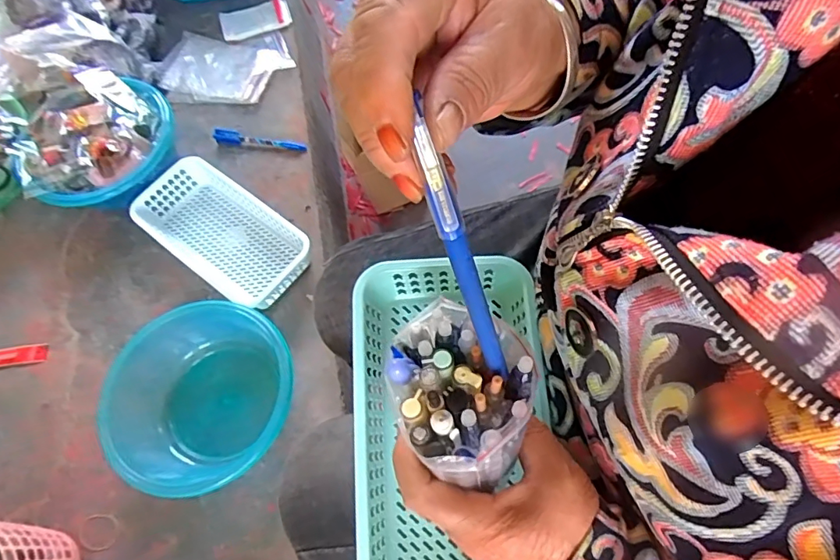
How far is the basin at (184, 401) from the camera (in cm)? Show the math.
Opposite edges: (194, 302), (194, 497)
True size across the view: about 24.2 cm
Apparent size = 497 - 302 = 195 px
Focal length: about 500 px
Distance = focal length * true size / apparent size = 500 * 24.2 / 195 = 62.1 cm
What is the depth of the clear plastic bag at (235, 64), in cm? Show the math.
Opposite edges: (160, 67), (296, 67)
True size across the view: about 23.6 cm
Apparent size = 296 - 160 = 136 px
Distance = focal length * true size / apparent size = 500 * 23.6 / 136 = 86.8 cm
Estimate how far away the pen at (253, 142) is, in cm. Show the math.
Opposite edges: (212, 135), (307, 149)
True size across the view: about 15.3 cm
Apparent size = sqrt((307 - 212)^2 + (149 - 135)^2) = 96 px
Distance = focal length * true size / apparent size = 500 * 15.3 / 96 = 79.7 cm
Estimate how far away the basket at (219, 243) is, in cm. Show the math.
Opposite edges: (156, 179), (289, 288)
True size across the view: about 24.9 cm
Apparent size = sqrt((289 - 156)^2 + (288 - 179)^2) = 172 px
Distance = focal length * true size / apparent size = 500 * 24.9 / 172 = 72.4 cm
